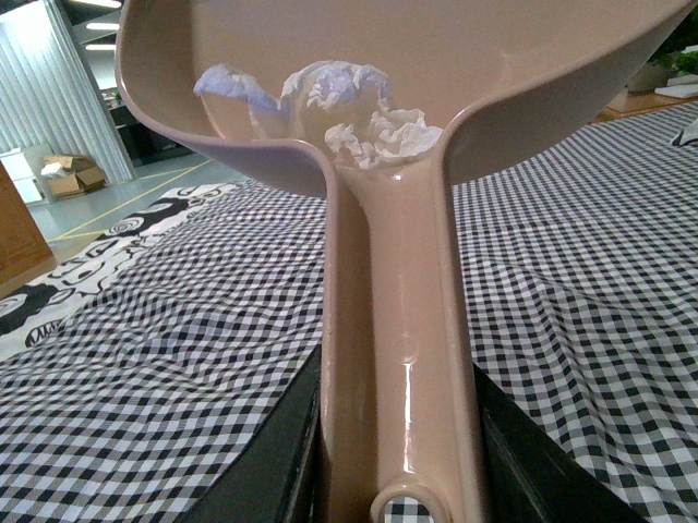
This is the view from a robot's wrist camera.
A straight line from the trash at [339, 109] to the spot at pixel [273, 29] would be 7.4 centimeters long.
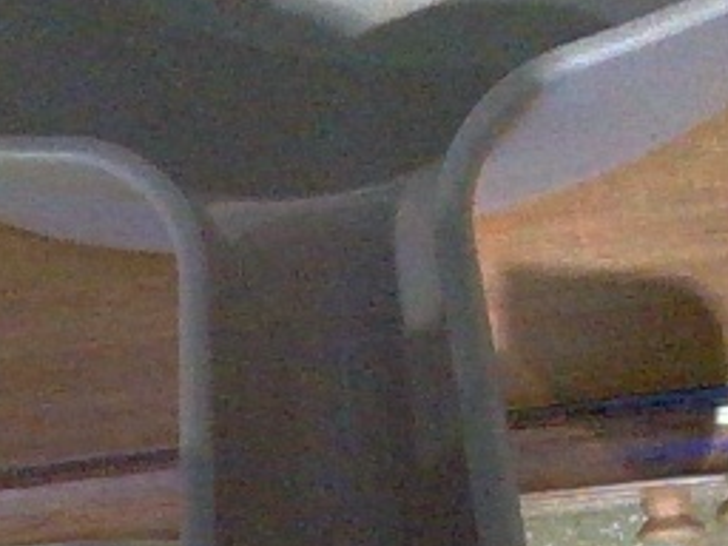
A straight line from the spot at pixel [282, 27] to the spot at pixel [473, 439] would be 10.8 centimeters long.
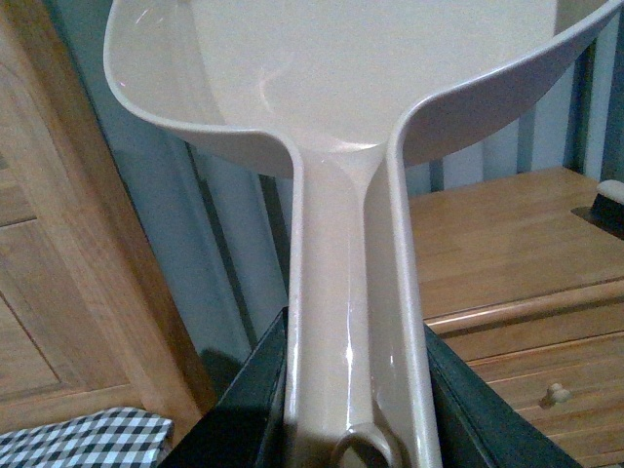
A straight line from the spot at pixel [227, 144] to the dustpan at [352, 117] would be 8.1 centimeters long.
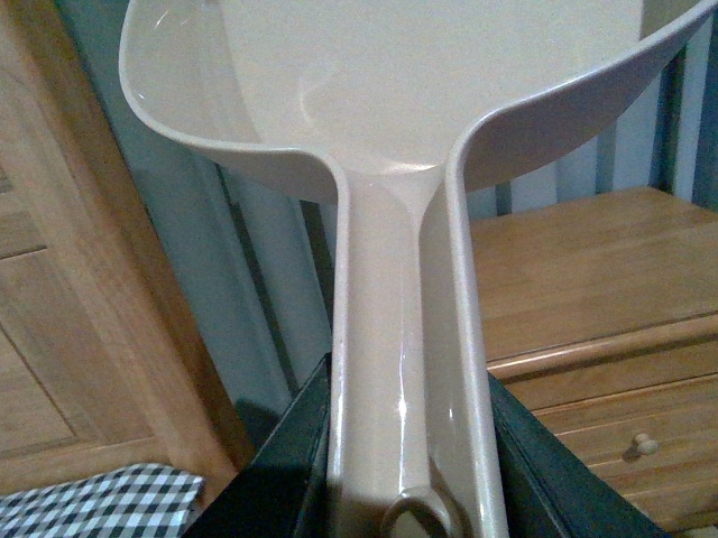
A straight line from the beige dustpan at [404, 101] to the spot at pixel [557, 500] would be 15.7 centimeters long.
